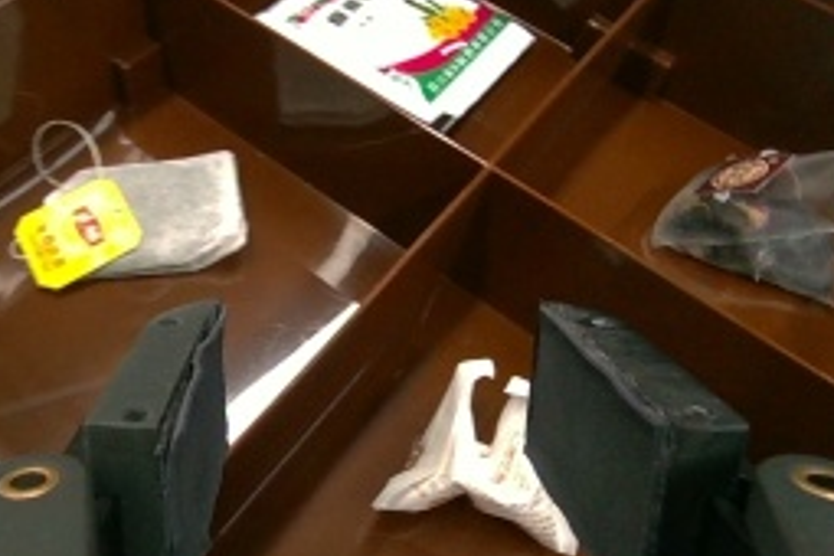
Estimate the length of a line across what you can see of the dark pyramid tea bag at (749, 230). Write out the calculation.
Physical size ≈ 3.7 cm
Opposite edges: (746, 274), (757, 154)
Size in the image = √((757 − 746)² + (274 − 154)²) = 121 px
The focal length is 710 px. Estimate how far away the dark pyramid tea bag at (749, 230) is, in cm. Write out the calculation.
Distance from the camera = focal length × physical size ÷ size in the image = 710 × 3.7 ÷ 121 = 21.7 cm
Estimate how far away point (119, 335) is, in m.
0.20
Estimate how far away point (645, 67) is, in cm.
25.5
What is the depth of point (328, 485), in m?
0.18
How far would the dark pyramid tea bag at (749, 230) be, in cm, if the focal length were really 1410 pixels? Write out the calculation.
Distance from the camera = focal length × physical size ÷ size in the image = 1410 × 3.7 ÷ 121 = 43.1 cm
